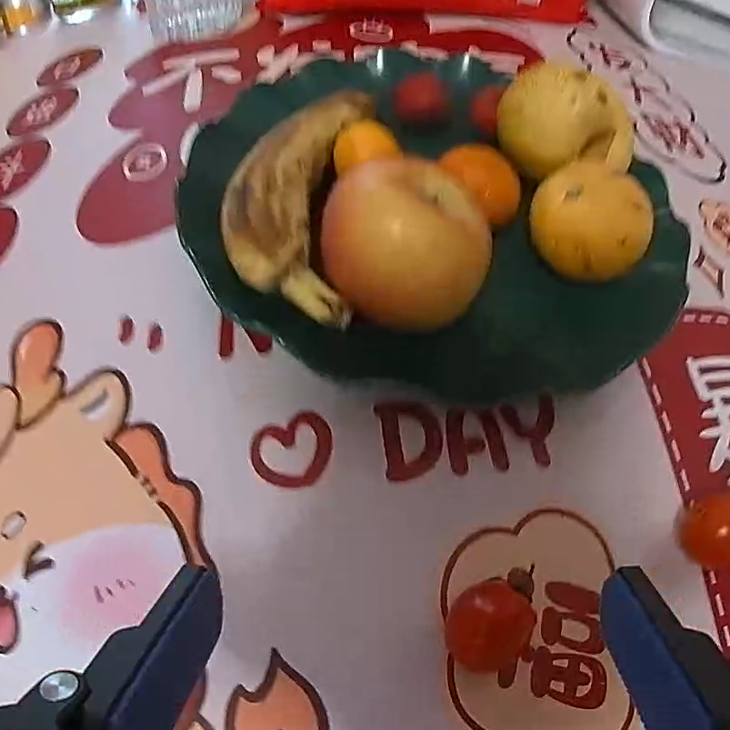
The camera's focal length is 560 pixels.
Question: Claim one: the yellow fruit @ (591, 218) is bigger than the dark red tomato @ (490, 620). Claim two: the dark red tomato @ (490, 620) is bigger than the yellow fruit @ (591, 218). Which claim is true, claim one or claim two?
Answer: Claim one

Question: Which of the dark red tomato @ (490, 620) or the banana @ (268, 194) does not have the other one to its left, from the camera's view?
Answer: The banana

Question: Which one would be too big for the other's tight-fitting case, the yellow fruit @ (591, 218) or the dark red tomato @ (490, 620)?
Answer: The yellow fruit

Question: Which direction, left or right, is a sideways-moving arm going if it passes over the dark red tomato @ (490, 620) before the banana?
Answer: Left

